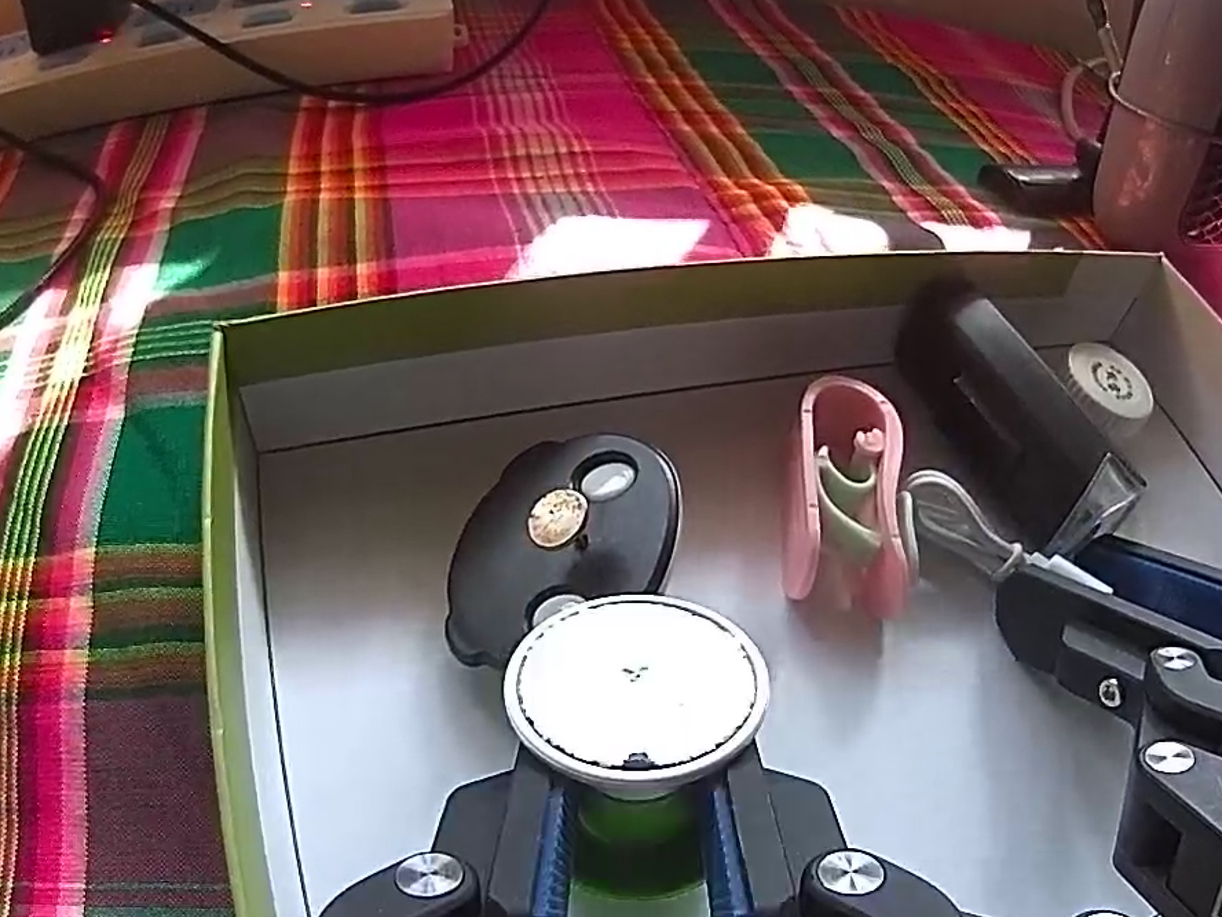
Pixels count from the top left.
Comparing the white lid and the black oval gadget, the more distant object is the black oval gadget.
Edge to edge, the white lid spans 33 mm.
